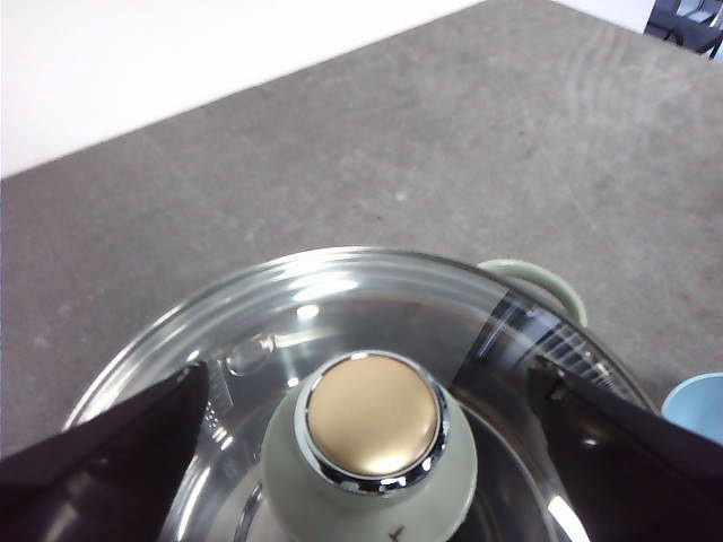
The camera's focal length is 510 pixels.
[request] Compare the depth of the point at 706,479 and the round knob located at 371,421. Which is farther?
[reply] The round knob located at 371,421.
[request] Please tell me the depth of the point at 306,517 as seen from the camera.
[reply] About 15.6 centimetres.
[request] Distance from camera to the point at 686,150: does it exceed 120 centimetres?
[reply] No.
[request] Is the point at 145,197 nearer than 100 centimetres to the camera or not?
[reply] Yes.
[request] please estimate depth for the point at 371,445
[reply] About 14.9 centimetres.
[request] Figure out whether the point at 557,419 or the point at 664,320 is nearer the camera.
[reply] The point at 557,419.
